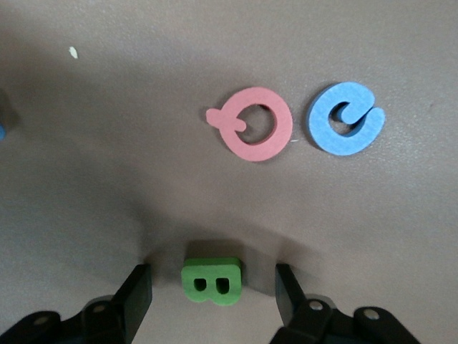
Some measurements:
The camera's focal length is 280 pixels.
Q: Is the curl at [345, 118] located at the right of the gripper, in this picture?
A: yes
